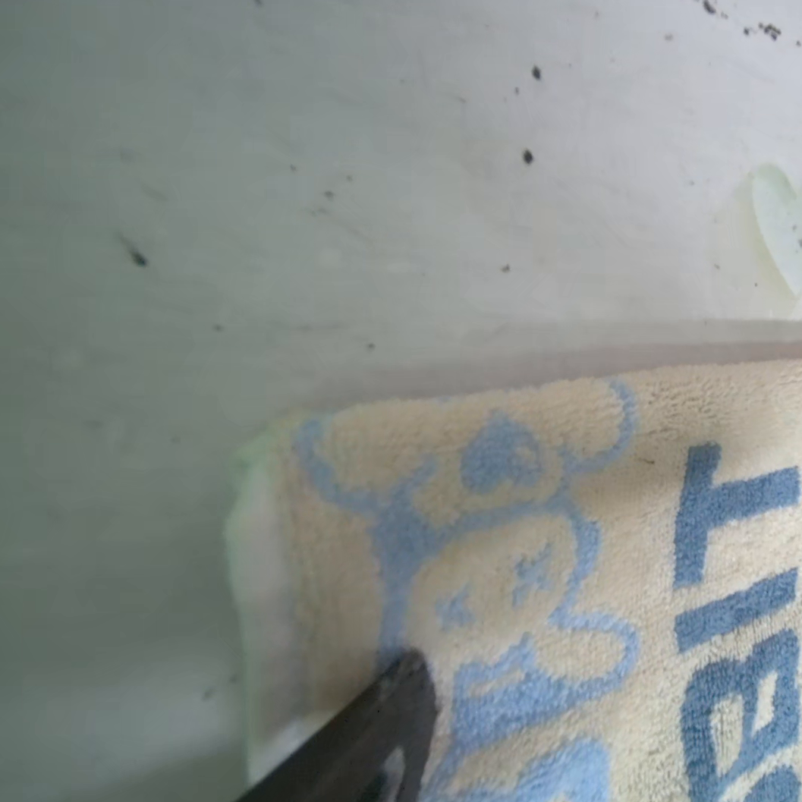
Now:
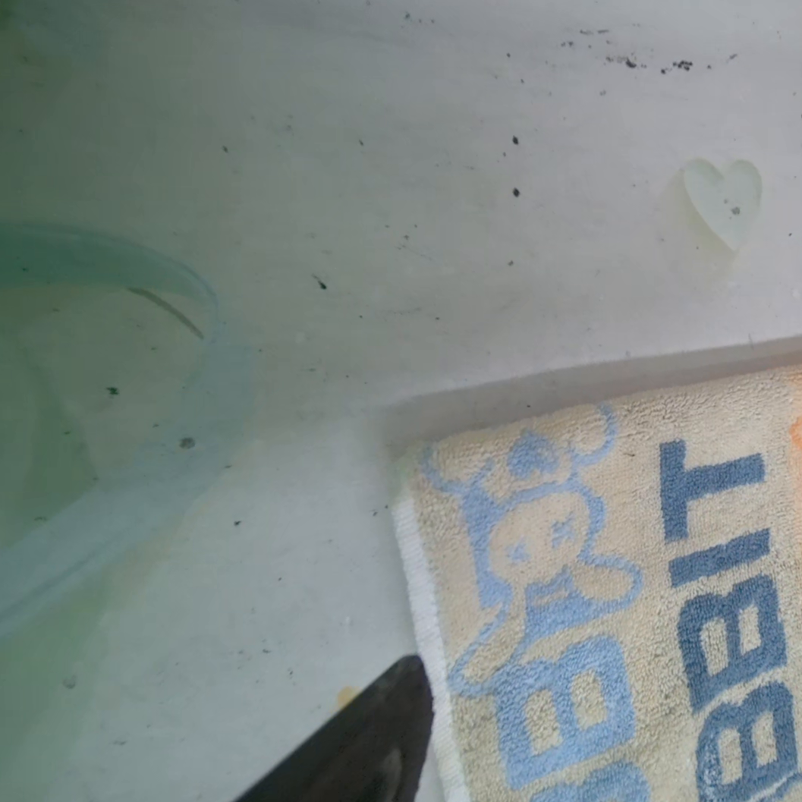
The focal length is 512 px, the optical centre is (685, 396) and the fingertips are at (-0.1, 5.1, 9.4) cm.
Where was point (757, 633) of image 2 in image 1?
[771, 705]
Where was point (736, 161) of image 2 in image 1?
out of view
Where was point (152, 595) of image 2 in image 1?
out of view
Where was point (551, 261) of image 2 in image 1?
[568, 275]
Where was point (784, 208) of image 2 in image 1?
out of view
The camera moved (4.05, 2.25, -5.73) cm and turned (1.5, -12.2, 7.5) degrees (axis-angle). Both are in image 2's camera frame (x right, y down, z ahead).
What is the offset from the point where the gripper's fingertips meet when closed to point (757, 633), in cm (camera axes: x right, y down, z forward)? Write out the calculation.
Match in image 1: (771, 705)
Lens distortion: small
Corrected for the turn = (771, 705) rotated by (-1.5, 12.2, -7.5) degrees = (937, 724)
Disparity in x = 937 - 757 = 180 px
Pixels from centre = 937 - 685 = 252 px
Depth = (focal length * move right - pixels from centre * move ahead) / disparity = (512 * 4.05 - 252 * (-5.73)) / 180 = (2073.6 - (-1443.96)) / 180 = 3517.56 / 180 = 19.5 cm
Right of the camera ~ 2.8 cm
Down from the camera ~ 8.5 cm
Offset = (right, down, depth) - fingertips = (2.8, 8.5, 19.5) - (-0.1, 5.1, 9.4) = (2.9, 3.4, 10.1) cm
Would the fingertips close on that exact spot? no
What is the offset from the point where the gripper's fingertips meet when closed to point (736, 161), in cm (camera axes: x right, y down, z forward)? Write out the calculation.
Match in image 1: out of view, so can't triangulate
Estimated depth ~ 19.9 cm
Right of the camera ~ 2.0 cm
Down from the camera ~ -8.5 cm
Offset = (right, down, depth) - fingertips = (2.0, -8.5, 19.9) - (-0.1, 5.1, 9.4) = (2.1, -13.6, 10.5) cm
Would the fingertips close on that exact spot? no
